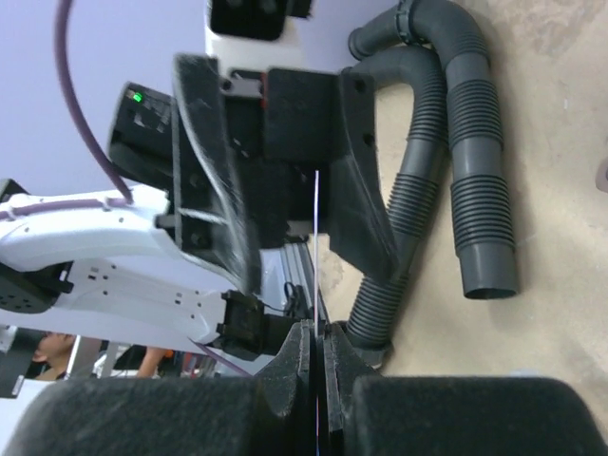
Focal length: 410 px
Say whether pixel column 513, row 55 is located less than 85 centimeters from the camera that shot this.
Yes.

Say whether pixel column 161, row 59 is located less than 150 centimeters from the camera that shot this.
Yes.

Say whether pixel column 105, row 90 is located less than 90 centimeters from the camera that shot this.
Yes.

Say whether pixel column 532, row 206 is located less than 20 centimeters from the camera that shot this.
No.

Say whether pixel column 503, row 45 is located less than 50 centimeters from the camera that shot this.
Yes.

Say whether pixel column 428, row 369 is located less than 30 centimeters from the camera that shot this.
No.

